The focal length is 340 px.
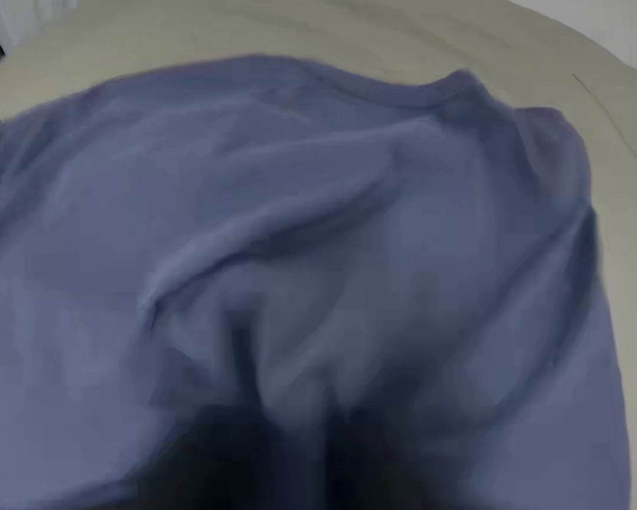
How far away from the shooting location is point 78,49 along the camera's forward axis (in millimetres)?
255

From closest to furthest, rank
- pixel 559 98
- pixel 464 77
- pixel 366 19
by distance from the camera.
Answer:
pixel 464 77 → pixel 559 98 → pixel 366 19

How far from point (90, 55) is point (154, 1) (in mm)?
174

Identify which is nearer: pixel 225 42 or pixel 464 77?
pixel 464 77

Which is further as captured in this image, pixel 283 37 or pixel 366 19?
pixel 366 19

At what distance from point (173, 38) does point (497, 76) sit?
0.280m

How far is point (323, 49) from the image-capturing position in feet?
0.736

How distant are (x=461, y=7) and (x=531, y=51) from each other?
0.445 feet

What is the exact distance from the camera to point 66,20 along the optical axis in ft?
1.126

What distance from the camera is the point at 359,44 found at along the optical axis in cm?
23.3

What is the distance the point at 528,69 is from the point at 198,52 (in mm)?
297

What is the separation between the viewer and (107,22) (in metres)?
0.298

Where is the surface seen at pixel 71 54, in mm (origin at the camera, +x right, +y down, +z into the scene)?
(-257, -223, 251)

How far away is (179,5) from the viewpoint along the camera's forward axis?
0.307 metres

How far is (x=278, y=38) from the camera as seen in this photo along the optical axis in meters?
0.235

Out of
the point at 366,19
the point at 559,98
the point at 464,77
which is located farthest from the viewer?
the point at 366,19

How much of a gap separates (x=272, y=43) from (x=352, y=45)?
0.062 m

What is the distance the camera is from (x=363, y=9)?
29.2 cm

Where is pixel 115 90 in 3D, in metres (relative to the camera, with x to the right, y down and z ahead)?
(-0.132, -0.113, 0.179)

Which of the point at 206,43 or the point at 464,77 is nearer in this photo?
the point at 464,77

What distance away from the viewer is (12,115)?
193 mm

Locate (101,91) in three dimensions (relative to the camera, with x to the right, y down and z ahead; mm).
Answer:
(-144, -114, 179)

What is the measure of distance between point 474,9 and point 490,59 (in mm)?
233
